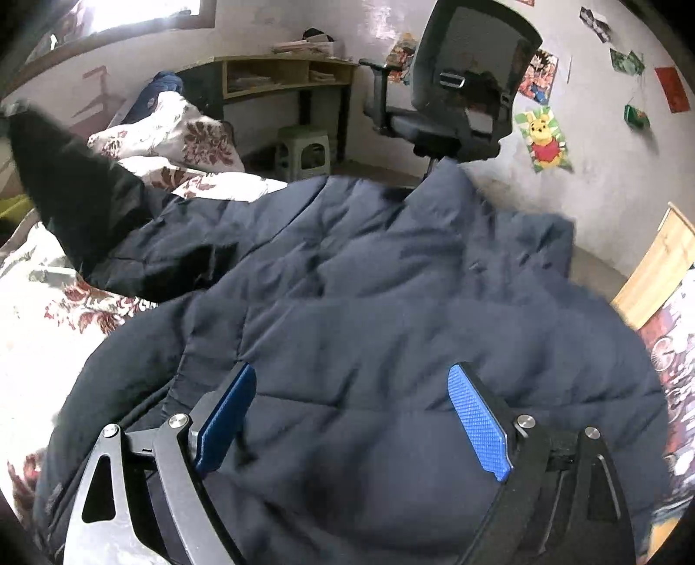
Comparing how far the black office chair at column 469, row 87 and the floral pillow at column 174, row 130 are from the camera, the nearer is the floral pillow.
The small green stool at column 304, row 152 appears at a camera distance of 1328 millimeters.
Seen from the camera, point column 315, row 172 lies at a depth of 1430 millimeters.
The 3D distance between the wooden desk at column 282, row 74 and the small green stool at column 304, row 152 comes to 528 millimeters.
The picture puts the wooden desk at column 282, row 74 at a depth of 819 millimeters.
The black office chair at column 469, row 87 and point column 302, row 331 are 885 millimeters apart.
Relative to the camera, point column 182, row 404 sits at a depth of 127 millimeters.
